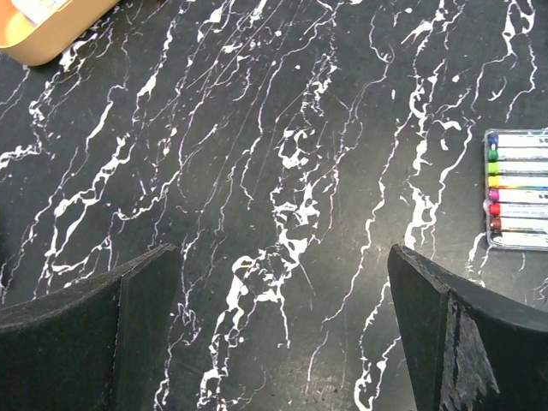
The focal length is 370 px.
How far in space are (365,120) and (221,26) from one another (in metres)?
0.20

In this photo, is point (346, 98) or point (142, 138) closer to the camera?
point (346, 98)

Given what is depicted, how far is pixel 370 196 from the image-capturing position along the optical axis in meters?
0.33

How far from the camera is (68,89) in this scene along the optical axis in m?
0.45

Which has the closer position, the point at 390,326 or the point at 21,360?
the point at 21,360

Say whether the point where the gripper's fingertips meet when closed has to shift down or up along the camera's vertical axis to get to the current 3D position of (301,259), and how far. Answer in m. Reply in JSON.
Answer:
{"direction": "down", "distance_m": 0.029}

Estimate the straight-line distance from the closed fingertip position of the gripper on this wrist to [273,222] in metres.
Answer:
0.20

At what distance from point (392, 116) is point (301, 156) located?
3.71 inches

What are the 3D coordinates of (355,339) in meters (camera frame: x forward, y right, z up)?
(0.308, 0.069, -0.113)

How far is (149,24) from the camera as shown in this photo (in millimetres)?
446

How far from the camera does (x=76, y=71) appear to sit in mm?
456

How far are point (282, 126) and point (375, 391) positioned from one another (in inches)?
10.01

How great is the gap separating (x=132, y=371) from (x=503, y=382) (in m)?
0.10

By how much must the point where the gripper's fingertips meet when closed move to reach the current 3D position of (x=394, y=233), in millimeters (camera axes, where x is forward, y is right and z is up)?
(171, 103, -5)

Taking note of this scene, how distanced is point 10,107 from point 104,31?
145 millimetres

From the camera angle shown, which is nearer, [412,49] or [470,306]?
[470,306]

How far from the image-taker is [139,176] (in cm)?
39.9

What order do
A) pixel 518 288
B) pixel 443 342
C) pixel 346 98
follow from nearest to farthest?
pixel 443 342
pixel 518 288
pixel 346 98

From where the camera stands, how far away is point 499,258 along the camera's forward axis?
294mm

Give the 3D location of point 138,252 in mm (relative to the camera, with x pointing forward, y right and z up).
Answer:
(379, -134, -47)

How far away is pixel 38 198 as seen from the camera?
425mm

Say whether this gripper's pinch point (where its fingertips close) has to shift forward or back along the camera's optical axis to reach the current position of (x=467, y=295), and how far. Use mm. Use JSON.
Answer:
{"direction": "back", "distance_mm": 64}

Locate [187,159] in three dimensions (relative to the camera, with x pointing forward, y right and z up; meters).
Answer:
(0.390, -0.089, 0.047)

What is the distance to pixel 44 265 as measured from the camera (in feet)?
1.32

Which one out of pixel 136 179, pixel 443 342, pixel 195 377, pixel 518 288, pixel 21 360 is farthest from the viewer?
pixel 136 179

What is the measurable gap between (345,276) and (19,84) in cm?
45.4

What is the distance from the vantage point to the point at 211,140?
0.39m
